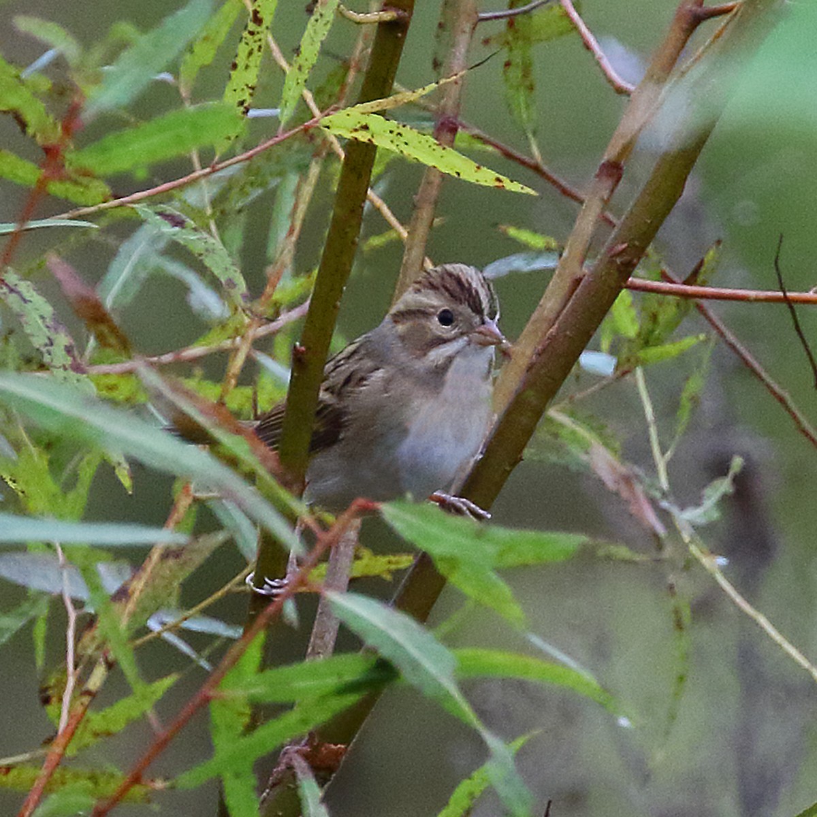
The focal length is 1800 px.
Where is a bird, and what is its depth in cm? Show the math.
Position in the image: (406, 397)
Edges: (330, 510), (487, 280)
Apparent size = sqrt((487 - 330)^2 + (510 - 280)^2) = 278 px
Actual size ≈ 6.8 cm
Depth = focal length * actual size / apparent size = 1800 * 6.8 / 278 = 44.0 cm
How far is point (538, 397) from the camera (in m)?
0.292
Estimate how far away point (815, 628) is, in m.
0.512
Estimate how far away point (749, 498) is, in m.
0.527
